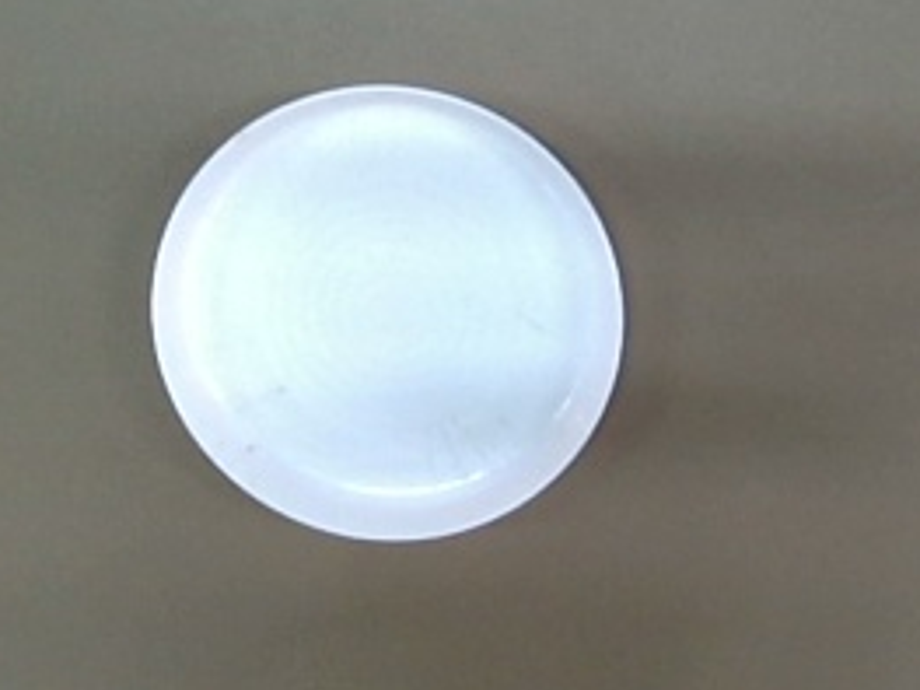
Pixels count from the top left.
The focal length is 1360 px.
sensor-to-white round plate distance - 548 mm
